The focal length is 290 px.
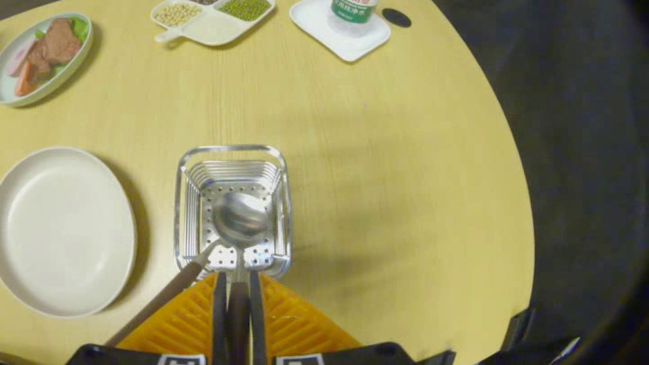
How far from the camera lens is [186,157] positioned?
7.47 inches

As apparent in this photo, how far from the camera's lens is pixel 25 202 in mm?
203

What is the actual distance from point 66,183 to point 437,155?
1.459ft

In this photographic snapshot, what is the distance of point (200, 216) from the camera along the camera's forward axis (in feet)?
0.772

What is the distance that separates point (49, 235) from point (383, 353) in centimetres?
33.8

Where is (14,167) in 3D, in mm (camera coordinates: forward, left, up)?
(189, 334, 11)

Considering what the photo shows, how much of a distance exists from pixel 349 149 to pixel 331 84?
10.2cm

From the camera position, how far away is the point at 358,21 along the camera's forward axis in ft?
1.155

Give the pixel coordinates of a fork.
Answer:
(165, 298)

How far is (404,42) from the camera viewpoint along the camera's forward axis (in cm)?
41.6

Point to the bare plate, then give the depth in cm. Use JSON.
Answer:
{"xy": [61, 232], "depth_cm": 21.7}

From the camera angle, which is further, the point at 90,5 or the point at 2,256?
the point at 90,5

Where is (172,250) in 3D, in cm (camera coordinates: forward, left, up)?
(25.6, 14.5, -8.0)

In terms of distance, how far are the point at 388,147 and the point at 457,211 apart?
12.9cm

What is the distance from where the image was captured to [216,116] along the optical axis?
1.004ft

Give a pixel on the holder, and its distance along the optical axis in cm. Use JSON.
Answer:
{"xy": [233, 167], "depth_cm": 22.8}

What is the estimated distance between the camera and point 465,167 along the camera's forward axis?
37.2 centimetres

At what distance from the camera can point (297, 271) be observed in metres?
0.280

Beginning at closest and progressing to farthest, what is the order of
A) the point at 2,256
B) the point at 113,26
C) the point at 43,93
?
1. the point at 2,256
2. the point at 43,93
3. the point at 113,26

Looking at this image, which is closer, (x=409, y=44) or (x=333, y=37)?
(x=333, y=37)
